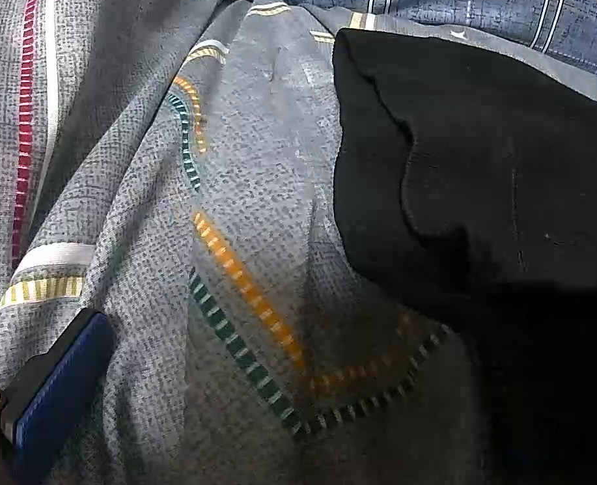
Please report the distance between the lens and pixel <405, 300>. The camera is 110 mm from pixel <405, 300>.
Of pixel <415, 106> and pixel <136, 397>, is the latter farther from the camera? no
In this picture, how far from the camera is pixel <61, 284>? I'd say 96 mm.
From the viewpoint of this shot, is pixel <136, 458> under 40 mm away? no
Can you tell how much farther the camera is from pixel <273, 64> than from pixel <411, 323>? Around 64 mm, I think.
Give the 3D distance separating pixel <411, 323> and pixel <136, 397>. I get 72 mm.
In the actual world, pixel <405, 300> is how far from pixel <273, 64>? Best guess: 120 mm.
